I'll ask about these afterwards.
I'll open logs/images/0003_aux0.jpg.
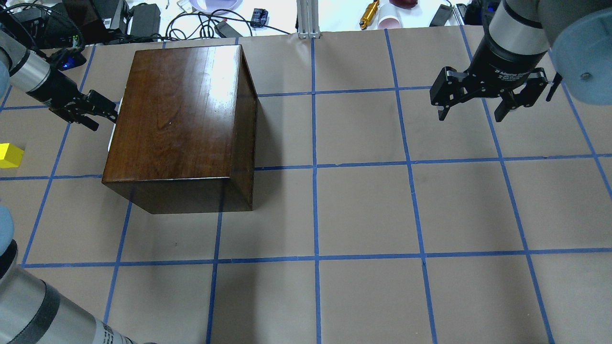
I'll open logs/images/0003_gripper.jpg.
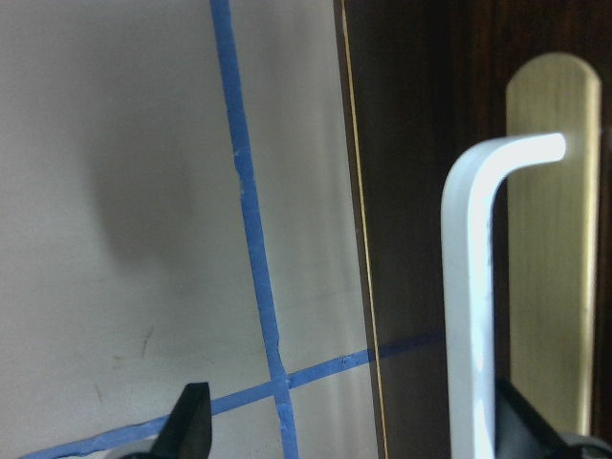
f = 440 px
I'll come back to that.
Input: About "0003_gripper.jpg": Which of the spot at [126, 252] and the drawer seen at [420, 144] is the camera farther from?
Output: the spot at [126, 252]
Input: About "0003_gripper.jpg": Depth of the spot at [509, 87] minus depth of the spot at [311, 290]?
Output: about -5.4 inches
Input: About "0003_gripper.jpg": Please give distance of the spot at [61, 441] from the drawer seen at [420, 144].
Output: about 9.8 inches
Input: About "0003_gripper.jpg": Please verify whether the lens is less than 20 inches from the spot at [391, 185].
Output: yes
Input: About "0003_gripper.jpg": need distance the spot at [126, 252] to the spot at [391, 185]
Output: about 5.8 inches
